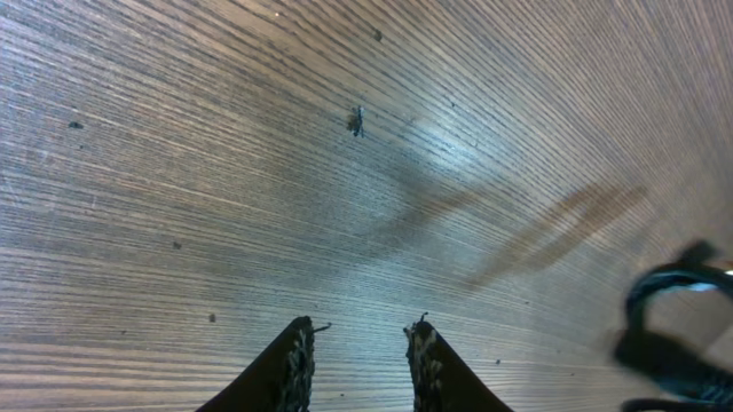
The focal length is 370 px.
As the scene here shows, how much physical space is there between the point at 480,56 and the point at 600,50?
0.08m

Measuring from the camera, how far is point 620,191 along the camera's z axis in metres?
0.26

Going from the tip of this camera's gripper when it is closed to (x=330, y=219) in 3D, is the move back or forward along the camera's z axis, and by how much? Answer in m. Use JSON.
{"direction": "forward", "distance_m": 0.065}

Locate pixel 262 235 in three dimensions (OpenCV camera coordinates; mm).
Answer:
(-42, 11, 149)

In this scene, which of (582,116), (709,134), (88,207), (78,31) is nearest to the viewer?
(78,31)

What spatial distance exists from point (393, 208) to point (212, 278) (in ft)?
0.27

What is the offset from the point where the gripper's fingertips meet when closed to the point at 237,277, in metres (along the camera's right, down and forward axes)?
(-0.053, -0.004, 0.059)

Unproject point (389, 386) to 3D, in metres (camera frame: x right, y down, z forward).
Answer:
(0.015, 0.120, 0.249)

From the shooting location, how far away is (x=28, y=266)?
0.12 meters

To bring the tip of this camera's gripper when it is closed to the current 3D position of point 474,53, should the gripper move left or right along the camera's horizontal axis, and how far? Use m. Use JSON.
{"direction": "right", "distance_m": 0.045}

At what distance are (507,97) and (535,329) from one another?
21.5 centimetres

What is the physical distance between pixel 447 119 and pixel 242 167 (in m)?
0.09

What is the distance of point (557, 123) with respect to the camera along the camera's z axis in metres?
0.19

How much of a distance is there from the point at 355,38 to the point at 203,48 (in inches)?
1.94

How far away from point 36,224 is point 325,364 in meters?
0.15

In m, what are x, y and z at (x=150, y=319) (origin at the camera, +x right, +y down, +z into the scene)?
(-0.086, 0.045, 0.146)

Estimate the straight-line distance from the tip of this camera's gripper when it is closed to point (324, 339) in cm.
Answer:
10.9

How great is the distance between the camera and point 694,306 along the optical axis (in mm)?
482

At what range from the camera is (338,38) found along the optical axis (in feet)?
0.41

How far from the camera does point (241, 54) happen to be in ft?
0.38

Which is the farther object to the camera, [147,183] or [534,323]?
[534,323]

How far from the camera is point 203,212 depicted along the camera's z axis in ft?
0.44

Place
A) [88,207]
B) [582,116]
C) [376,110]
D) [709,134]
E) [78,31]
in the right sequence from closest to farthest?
[78,31]
[88,207]
[376,110]
[582,116]
[709,134]

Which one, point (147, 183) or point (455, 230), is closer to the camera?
point (147, 183)

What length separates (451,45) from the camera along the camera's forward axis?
0.14m

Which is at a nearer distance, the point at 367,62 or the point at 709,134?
the point at 367,62

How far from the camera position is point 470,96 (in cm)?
16.0
